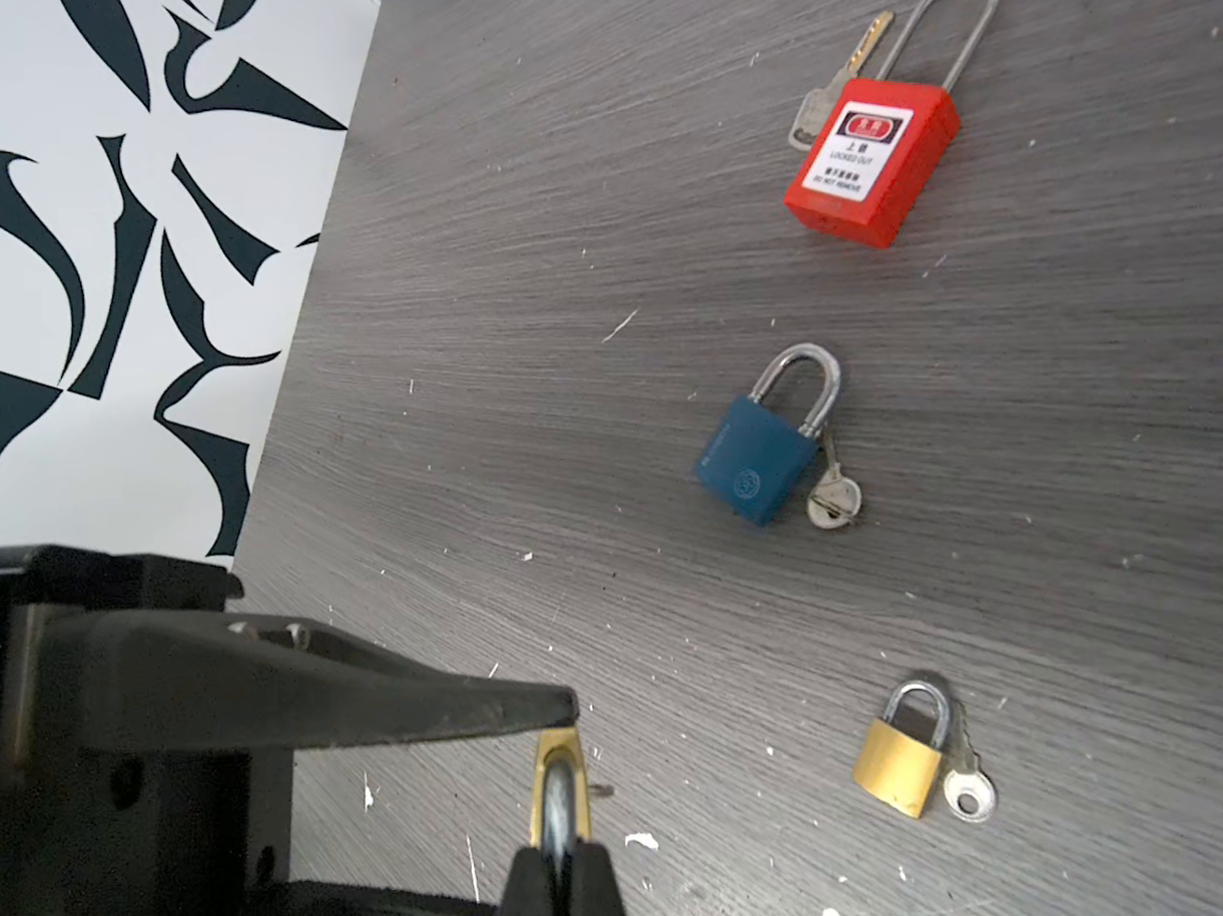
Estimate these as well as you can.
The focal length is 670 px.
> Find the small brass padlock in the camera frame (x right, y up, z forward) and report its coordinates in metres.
(0.099, -0.073, 0.196)
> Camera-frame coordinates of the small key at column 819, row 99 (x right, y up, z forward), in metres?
(0.106, 0.151, 0.274)
